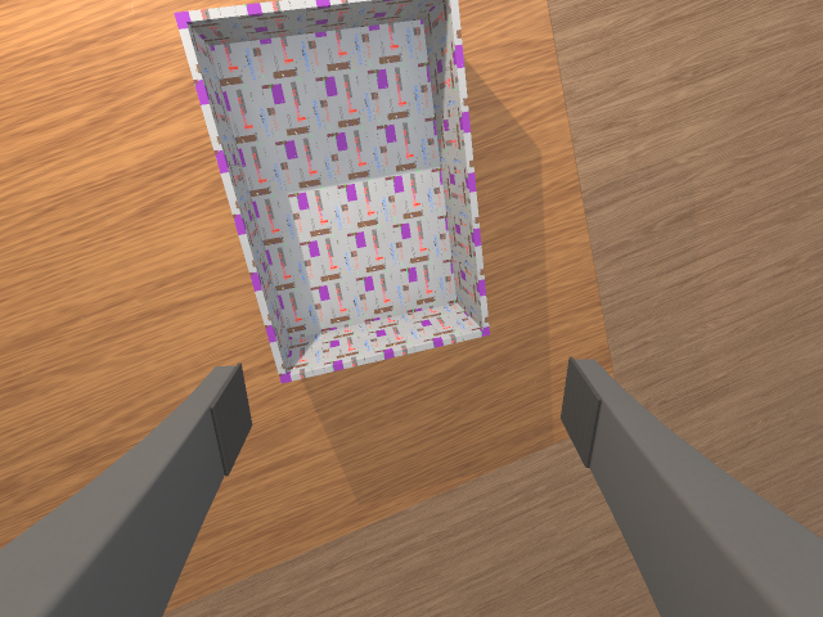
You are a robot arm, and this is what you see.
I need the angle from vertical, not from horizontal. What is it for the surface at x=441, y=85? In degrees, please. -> 0 degrees
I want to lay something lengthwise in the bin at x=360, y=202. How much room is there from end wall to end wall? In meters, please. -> 0.293 m
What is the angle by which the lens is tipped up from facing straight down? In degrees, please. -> 23 degrees
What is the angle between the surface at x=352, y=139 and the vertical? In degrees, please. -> 90 degrees
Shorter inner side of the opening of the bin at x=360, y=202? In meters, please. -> 0.198 m
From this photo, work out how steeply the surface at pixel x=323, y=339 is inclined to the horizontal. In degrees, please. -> 90 degrees
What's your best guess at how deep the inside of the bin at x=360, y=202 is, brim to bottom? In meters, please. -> 0.088 m
